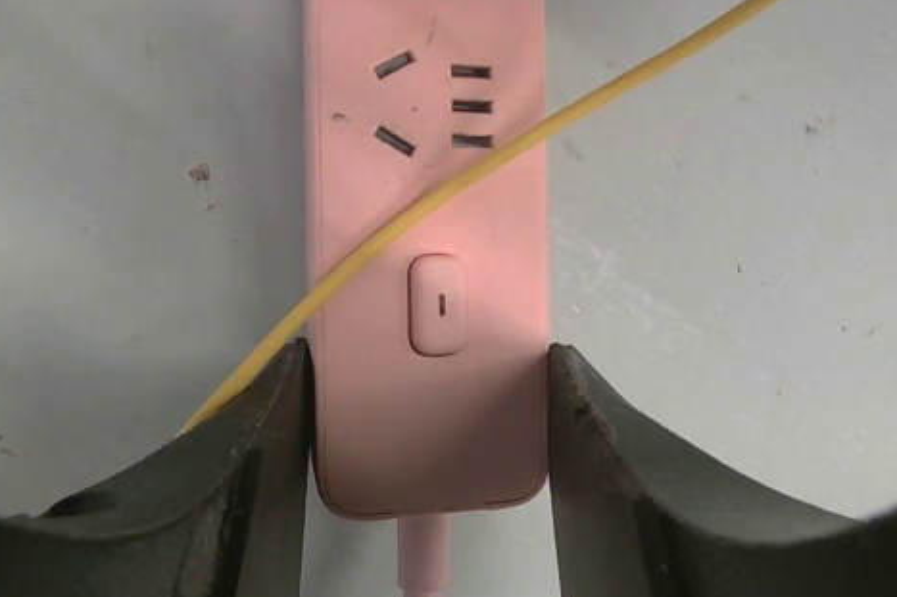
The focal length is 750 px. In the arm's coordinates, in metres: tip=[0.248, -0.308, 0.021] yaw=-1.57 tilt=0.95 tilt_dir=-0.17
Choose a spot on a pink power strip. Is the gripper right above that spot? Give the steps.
Pink power strip: at (431, 436)
Spot straight below the gripper: (435, 367)
Error right in the image ≈ -0.003 m
Error up in the image ≈ -0.013 m
Image right, in the arm's axes = (cos(yaw), sin(yaw)) = (cos(-1.57), sin(-1.57)) = (0.001, -1.000)
Image up, in the arm's axes = (-sin(yaw), cos(yaw)) = (1.000, 0.001)
Move = error right × image right + error up × image up = -0.003 × (0.001, -1.000) + (-0.013) × (1.000, 0.001) = (-0.013, 0.003) m
Target = tip + move = (0.248, -0.308) + (-0.013, 0.003) = (0.235, -0.305) m
Length of the move = √((-0.013)² + 0.003²) = 0.013 m
Lined up (within 0.02 m)? 0.013 < 0.02, so yes
